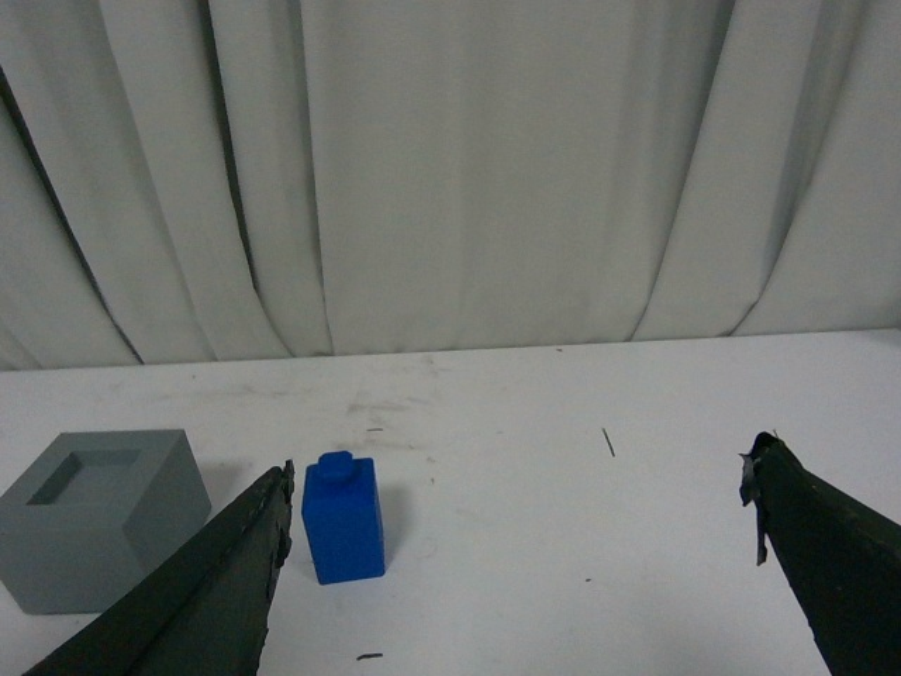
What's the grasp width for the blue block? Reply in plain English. Roughly 4.8 cm.
